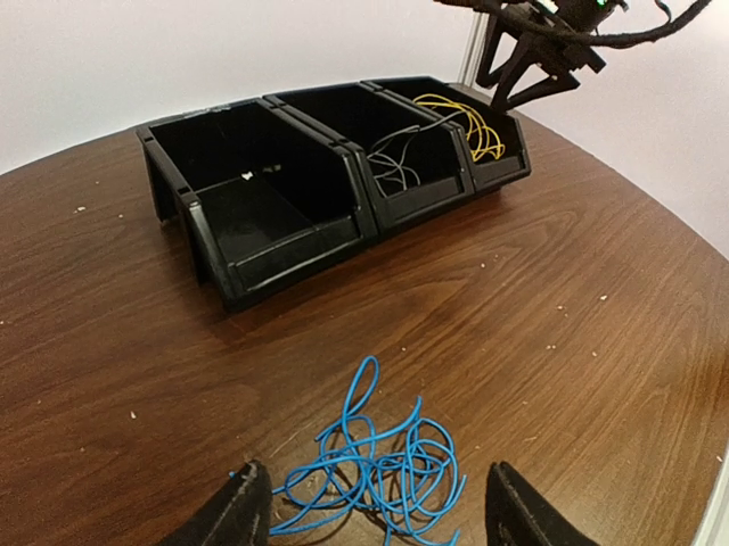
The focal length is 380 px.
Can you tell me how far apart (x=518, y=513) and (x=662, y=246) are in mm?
504

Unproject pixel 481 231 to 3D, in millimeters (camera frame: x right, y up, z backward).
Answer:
(102, 51, -352)

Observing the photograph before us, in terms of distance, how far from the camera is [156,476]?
0.528ft

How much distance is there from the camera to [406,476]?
18.5cm

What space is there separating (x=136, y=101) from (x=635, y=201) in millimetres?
751

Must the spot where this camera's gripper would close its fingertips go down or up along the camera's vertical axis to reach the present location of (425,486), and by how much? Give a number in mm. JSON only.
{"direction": "down", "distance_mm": 54}

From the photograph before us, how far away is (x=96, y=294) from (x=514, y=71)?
36.7 cm

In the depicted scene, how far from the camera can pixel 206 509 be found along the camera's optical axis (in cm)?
6.6

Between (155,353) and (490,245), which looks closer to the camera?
(155,353)

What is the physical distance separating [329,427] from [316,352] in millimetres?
52

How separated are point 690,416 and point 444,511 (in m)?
0.234

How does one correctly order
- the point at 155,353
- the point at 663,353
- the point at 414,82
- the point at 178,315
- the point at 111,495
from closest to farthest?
the point at 111,495 < the point at 155,353 < the point at 178,315 < the point at 663,353 < the point at 414,82

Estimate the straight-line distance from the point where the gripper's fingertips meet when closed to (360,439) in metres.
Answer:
0.110

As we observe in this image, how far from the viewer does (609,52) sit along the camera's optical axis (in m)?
0.510

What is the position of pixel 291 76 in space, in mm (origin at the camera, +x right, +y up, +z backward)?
(-136, 340, -553)

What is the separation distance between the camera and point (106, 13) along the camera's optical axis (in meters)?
0.316

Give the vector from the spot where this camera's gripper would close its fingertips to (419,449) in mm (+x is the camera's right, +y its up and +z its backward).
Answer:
(24, -39, -105)

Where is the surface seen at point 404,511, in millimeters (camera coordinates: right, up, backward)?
(14, -105, -157)

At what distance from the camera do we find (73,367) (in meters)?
0.190

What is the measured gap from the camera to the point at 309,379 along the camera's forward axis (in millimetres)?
220

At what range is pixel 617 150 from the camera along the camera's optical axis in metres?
0.574

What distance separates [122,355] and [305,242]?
0.141m

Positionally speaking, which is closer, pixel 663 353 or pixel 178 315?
pixel 178 315

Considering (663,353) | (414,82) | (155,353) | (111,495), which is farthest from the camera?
(414,82)

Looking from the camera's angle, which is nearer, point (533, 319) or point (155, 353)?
point (155, 353)

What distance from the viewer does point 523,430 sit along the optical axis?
0.214 metres

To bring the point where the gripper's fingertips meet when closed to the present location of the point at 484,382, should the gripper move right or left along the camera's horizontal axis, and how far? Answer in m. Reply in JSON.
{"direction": "right", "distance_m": 0.070}
